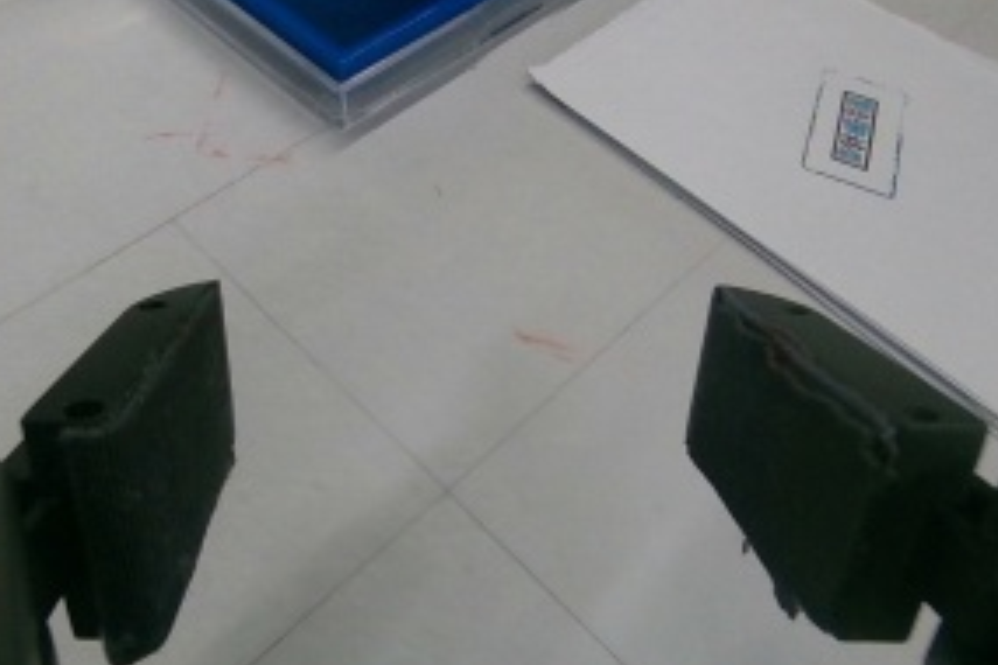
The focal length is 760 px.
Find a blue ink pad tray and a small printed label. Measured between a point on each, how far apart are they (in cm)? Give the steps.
Blue ink pad tray: at (358, 50), depth ≈ 18.7 cm
Small printed label: at (852, 148), depth ≈ 19.8 cm
Offset across the image ≈ 13.0 cm
Depth offset = 19.8 - 18.7 = 1.1 cm
Straight-line distance = √(offset across the image² + depth offset²) = √(13.0² + 1.1²) = 13.0 cm
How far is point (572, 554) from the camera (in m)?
0.146
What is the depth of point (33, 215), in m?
0.178
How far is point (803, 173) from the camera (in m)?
0.193
